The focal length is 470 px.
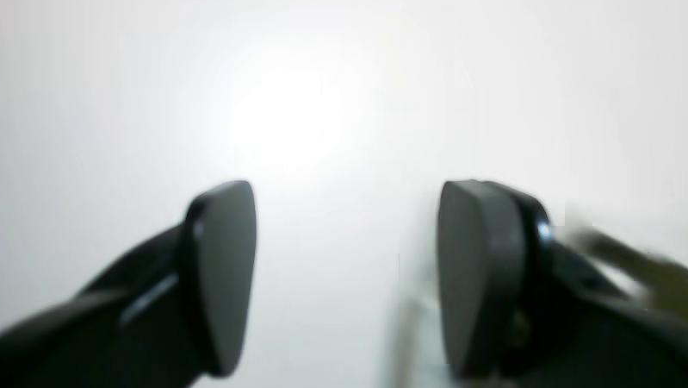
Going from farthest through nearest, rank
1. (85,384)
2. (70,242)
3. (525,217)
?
(70,242) → (525,217) → (85,384)

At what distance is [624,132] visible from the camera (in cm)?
30.9

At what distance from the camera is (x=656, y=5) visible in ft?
1.140

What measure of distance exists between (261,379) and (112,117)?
0.142 metres

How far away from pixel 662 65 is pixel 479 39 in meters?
0.147

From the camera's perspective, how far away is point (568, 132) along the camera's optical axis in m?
0.296

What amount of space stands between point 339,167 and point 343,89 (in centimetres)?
4.6

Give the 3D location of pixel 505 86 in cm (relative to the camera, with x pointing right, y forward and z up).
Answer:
(9.9, 29.2, 6.5)

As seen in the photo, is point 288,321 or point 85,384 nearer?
point 85,384

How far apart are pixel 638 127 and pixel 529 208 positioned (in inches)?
11.28

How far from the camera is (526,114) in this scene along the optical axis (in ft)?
0.952

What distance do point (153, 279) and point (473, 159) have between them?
22.4cm

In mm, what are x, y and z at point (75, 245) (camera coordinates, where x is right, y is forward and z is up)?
(-119, 208, -23)

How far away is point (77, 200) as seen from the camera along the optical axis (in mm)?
214

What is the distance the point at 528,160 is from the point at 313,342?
6.54 inches

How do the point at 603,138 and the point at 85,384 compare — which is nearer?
the point at 85,384

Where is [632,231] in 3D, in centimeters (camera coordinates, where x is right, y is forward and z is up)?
(18.2, 28.9, -2.4)

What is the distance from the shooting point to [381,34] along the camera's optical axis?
280 mm

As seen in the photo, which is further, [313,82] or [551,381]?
[313,82]

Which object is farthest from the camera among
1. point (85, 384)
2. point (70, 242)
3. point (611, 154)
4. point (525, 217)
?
point (611, 154)

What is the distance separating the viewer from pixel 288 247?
0.230 meters

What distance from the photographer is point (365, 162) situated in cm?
25.3

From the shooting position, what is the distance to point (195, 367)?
0.282ft
